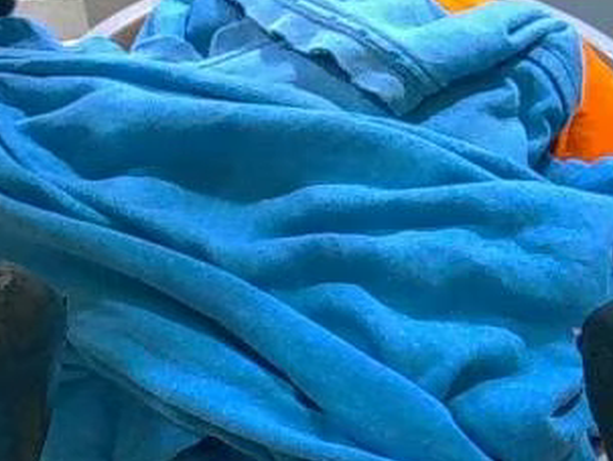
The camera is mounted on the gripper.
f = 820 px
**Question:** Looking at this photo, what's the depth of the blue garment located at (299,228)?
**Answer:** 25.5 centimetres.

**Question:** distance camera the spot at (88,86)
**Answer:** 28.7 centimetres.

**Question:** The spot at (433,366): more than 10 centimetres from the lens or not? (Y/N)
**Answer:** Y.

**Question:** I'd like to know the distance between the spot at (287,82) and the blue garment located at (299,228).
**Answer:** 5.7 centimetres.

